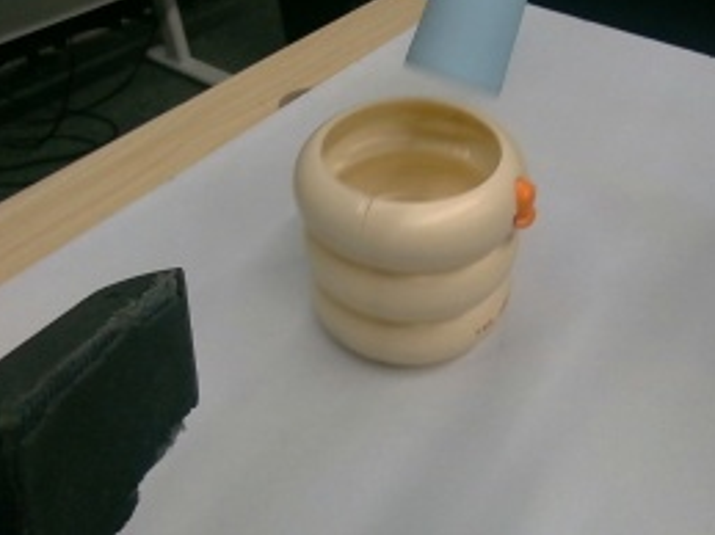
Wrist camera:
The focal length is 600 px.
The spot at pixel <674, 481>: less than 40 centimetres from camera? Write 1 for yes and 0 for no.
1
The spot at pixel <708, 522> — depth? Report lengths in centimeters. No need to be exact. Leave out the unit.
23
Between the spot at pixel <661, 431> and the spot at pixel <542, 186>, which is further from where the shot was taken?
spot at pixel <542, 186>
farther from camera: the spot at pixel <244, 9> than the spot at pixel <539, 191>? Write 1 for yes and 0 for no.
1
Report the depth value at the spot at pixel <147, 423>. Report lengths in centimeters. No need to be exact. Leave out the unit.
8
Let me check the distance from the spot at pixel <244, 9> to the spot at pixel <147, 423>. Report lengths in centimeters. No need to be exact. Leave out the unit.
235
